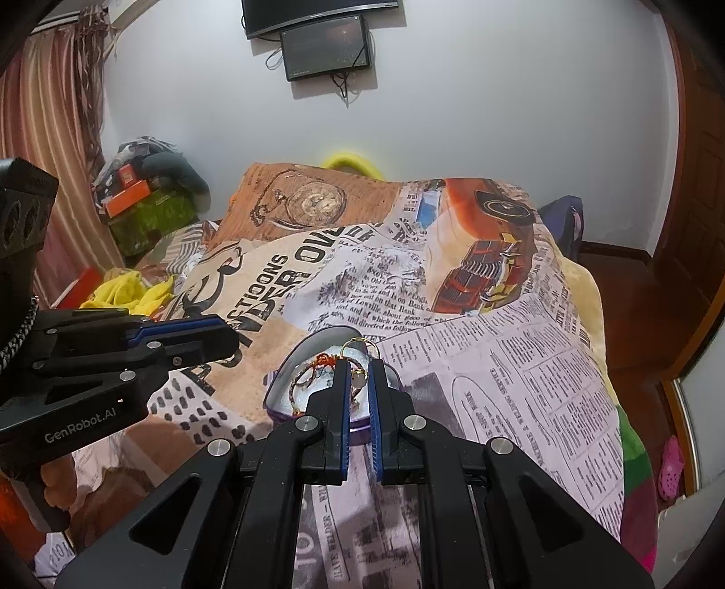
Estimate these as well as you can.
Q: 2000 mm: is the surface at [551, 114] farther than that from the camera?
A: nope
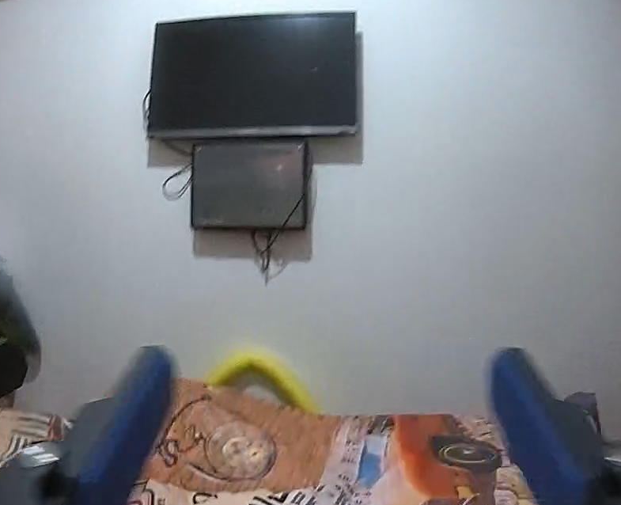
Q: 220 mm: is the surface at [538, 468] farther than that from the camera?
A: nope
